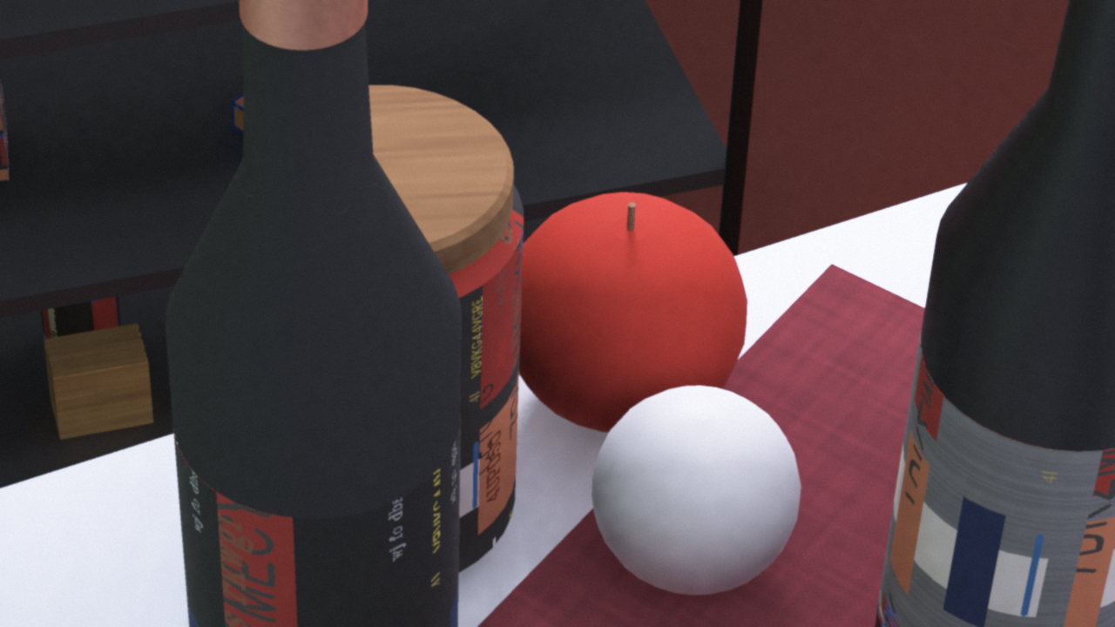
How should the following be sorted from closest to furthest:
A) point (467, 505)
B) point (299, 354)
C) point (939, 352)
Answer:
point (299, 354)
point (939, 352)
point (467, 505)

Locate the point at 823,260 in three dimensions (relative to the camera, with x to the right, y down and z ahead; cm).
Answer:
(9.5, -1.9, 107.1)

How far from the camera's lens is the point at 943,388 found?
2.646 feet

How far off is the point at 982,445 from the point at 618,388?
0.183 metres

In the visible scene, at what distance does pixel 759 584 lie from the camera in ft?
3.138

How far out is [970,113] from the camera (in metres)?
2.632

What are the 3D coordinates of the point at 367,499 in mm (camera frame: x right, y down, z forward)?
(-49, 48, 767)

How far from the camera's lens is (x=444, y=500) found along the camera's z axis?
2.606ft

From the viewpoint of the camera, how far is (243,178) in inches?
28.83

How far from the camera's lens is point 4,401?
2.312 meters

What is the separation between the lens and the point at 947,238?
79.2cm

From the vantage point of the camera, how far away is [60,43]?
193.8 centimetres

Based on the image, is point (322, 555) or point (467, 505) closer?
point (322, 555)

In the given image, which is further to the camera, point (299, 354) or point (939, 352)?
point (939, 352)

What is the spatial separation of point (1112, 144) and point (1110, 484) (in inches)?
4.10

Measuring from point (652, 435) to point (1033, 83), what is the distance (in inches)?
71.22

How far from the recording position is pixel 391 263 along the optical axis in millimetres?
740

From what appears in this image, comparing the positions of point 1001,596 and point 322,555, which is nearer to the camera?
point 322,555

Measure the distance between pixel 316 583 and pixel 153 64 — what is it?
152.2 centimetres

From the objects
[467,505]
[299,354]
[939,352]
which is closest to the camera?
[299,354]

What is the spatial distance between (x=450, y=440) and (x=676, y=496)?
0.468 feet

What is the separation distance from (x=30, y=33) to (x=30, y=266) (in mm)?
225

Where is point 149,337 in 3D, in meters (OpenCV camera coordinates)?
(-0.323, 0.019, 2.369)
